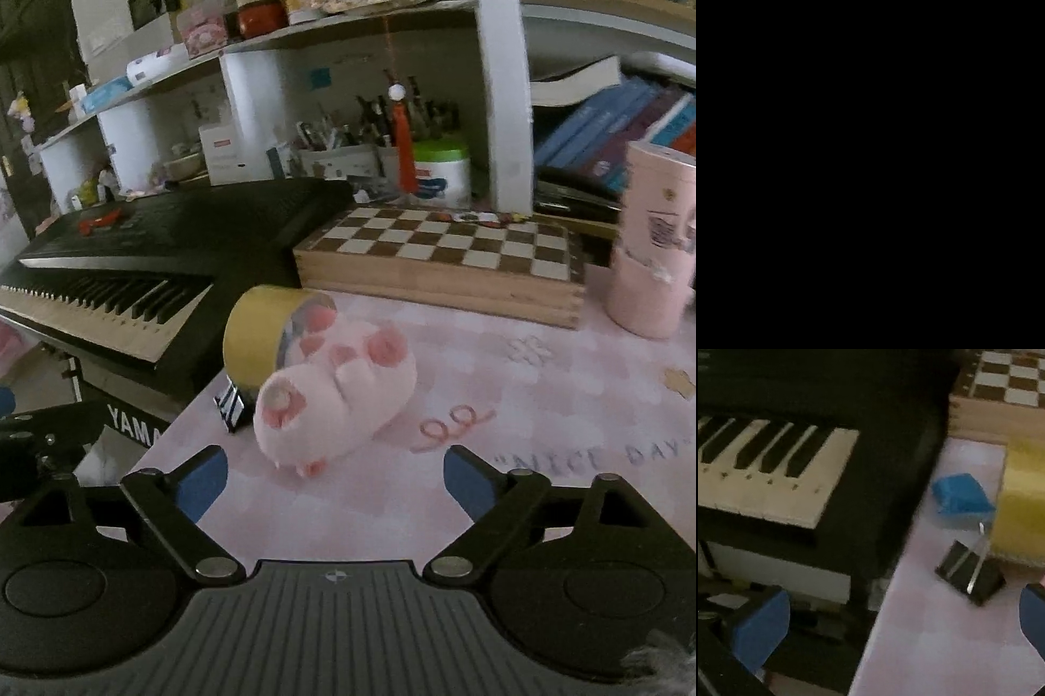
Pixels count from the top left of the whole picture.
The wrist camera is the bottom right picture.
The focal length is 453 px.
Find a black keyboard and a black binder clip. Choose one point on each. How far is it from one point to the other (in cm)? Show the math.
Black keyboard: pixel (724, 381), depth ≈ 45.6 cm
Black binder clip: pixel (969, 572), depth ≈ 28.5 cm
Gap in the image plane ≈ 29.3 cm
Depth gap = 45.6 - 28.5 = 17.1 cm
Total distance = sqrt(gap in the image plane^2 + depth gap^2) = sqrt(29.3^2 + 17.1^2) = 33.9 cm
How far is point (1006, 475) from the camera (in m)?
0.258
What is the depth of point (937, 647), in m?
0.255
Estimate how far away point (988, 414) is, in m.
0.411
